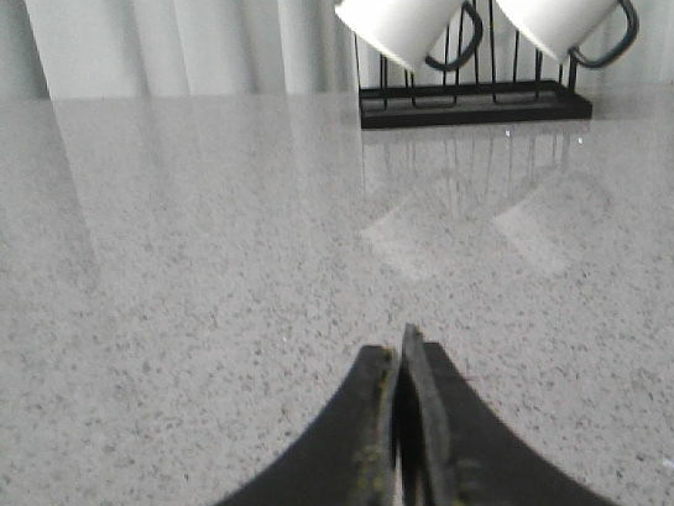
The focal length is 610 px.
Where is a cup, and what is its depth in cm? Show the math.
Pixel: (557, 10)
Opposite edges: (511, 21), (638, 21)
Size in the image = 638 - 511 = 127 px
Real size ≈ 10.8 cm
Distance from the camera = focal length · real size / size in the image = 610 · 10.8 / 127 = 51.9 cm
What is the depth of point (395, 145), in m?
0.530
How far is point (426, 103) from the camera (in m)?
0.644
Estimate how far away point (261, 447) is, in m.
0.208
